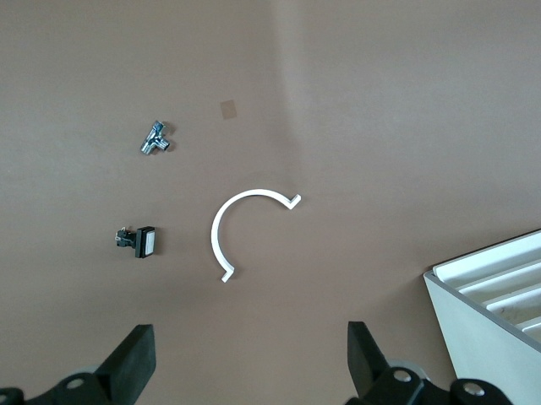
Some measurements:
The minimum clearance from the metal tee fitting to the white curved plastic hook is 13.9cm.
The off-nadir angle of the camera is 5°.
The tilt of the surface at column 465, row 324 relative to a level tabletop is 90°.
